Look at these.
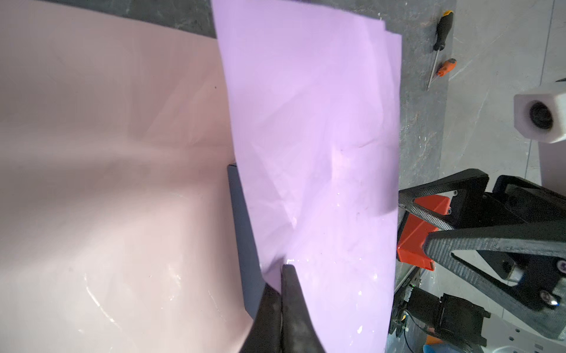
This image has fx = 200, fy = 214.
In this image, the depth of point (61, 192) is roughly 0.098 metres.
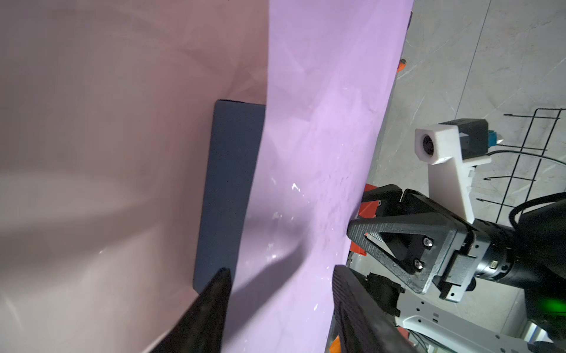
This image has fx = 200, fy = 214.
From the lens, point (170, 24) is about 0.096 metres away.
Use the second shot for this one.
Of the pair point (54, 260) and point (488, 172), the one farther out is point (488, 172).
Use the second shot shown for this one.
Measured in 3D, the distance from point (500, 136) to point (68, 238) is 0.854 metres.
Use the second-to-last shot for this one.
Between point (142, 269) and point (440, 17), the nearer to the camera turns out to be point (142, 269).
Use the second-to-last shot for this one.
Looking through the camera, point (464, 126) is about 0.627 metres away.
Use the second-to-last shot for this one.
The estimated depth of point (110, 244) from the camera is 0.112 metres.
